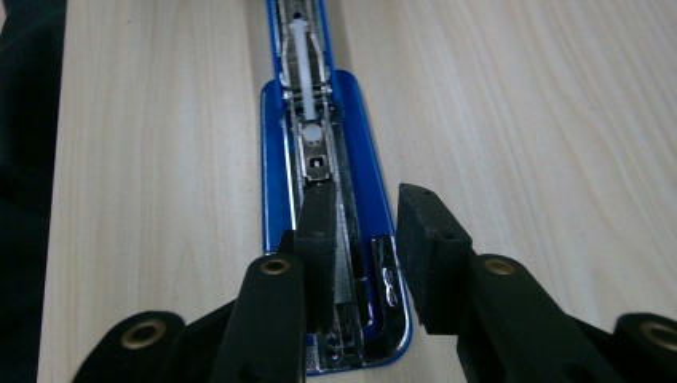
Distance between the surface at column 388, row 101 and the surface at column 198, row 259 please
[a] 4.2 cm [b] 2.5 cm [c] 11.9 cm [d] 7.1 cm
c
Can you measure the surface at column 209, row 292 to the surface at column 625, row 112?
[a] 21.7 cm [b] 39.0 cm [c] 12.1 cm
a
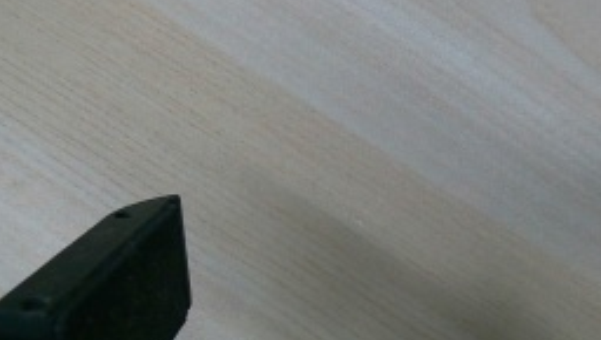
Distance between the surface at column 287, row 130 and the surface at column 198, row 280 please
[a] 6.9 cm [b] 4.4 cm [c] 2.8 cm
b
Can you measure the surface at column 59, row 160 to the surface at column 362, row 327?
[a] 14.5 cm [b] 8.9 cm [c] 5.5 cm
b
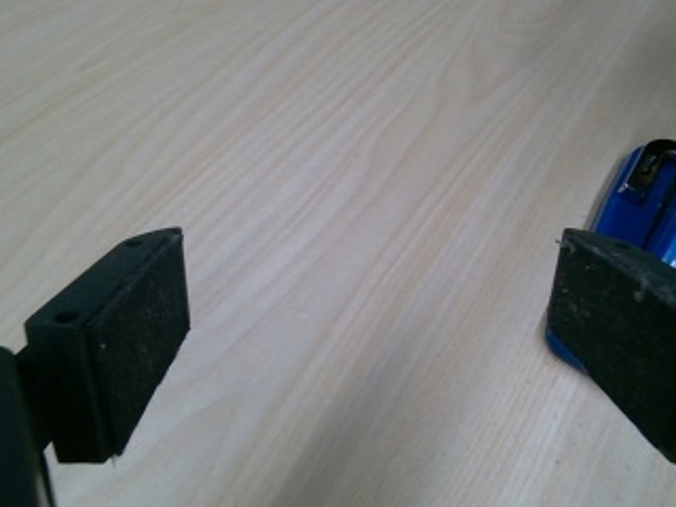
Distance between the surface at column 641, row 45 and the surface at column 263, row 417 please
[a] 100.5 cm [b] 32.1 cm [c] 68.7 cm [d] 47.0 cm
b
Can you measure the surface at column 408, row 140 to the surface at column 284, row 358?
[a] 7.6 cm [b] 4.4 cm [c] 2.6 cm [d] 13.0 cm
d
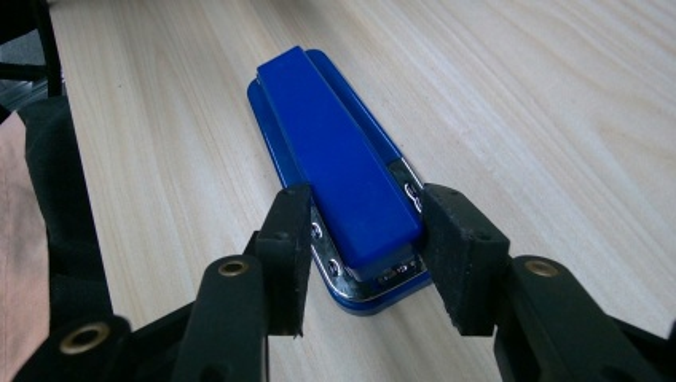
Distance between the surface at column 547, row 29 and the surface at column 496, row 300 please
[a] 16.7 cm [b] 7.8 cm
a
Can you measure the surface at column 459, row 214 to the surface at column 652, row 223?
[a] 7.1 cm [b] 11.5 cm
b
